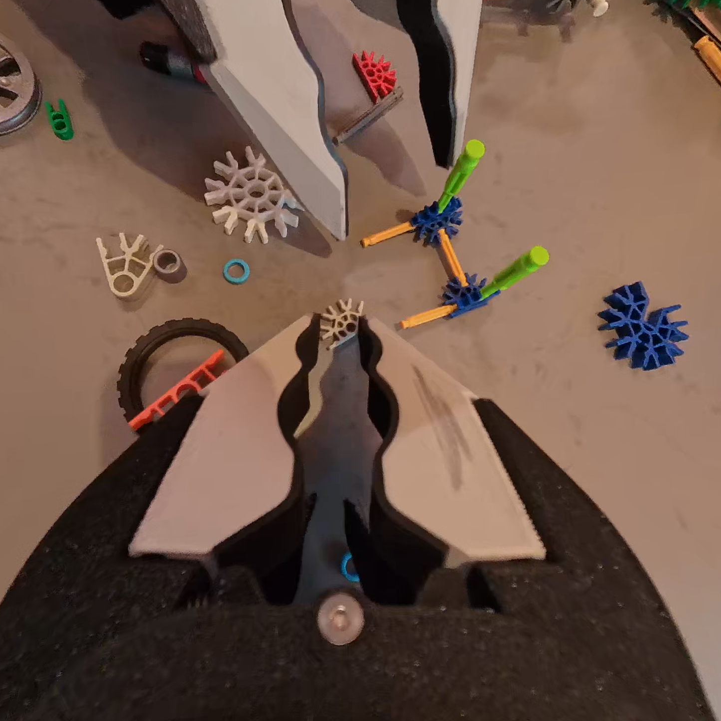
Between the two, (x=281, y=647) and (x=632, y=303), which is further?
(x=632, y=303)

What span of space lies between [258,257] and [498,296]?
99 millimetres

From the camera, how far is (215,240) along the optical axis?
15.2cm

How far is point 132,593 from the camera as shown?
0.056 metres

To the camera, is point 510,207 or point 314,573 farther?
point 510,207

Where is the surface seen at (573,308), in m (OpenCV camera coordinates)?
(0.091, -0.022, 0.177)

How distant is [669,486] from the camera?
0.557 feet

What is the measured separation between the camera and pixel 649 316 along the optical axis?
7.19 inches

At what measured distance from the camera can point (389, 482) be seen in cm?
7.5

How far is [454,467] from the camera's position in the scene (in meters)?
0.079

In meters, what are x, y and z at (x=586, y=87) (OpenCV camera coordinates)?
(0.110, -0.133, 0.201)

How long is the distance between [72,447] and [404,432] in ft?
0.374

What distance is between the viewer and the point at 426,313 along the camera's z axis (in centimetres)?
15.8

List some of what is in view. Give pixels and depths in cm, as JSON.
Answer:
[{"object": "small white snowflake connector", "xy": [341, 319], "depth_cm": 15.3}]

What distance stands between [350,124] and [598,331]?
0.137m

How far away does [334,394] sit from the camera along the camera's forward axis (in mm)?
150

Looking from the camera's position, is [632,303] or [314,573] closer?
[314,573]

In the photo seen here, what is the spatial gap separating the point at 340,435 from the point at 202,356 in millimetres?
58
